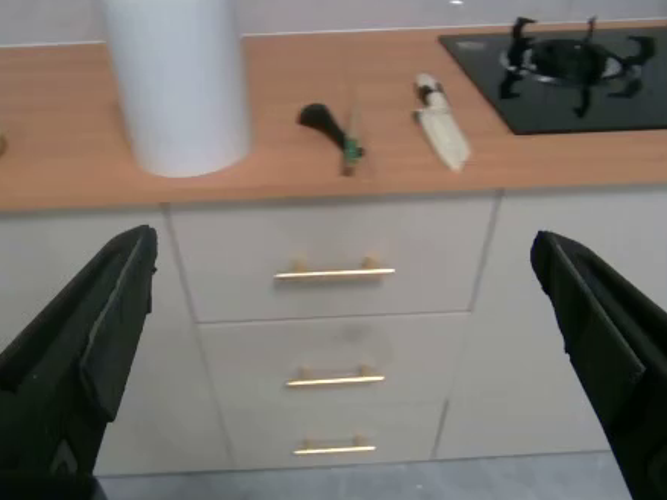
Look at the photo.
* **point (520, 464) to the drawers at (436, 257) straight line:** 653 mm
* **point (596, 449) rearward offset from point (331, 333):** 311 mm
* **greater camera distance (the drawers at (436, 257), point (41, 9)):** point (41, 9)
* **depth at point (280, 137):** 612 mm
* **real distance point (41, 9) to point (439, 254):** 880 mm
* **point (439, 254) depth:** 632 mm
* **depth reading for point (479, 154):** 589 mm
* **point (520, 464) depth (from camera):** 1043 mm
